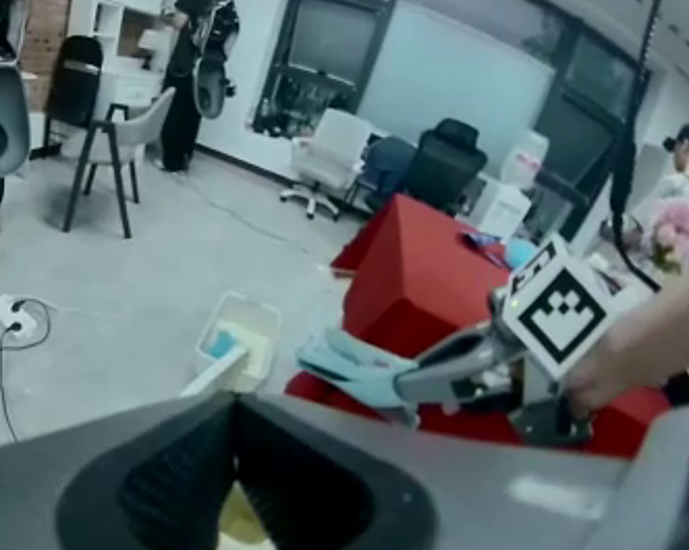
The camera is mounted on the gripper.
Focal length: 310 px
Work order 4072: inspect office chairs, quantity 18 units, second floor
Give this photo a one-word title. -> Workspace
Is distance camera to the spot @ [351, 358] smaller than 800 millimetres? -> yes
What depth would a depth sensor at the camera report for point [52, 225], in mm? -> 1119
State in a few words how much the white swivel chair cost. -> Can't tell from the photo
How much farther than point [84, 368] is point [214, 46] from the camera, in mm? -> 979
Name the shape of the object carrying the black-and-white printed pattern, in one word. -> Cube
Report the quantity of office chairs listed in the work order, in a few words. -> 18 units
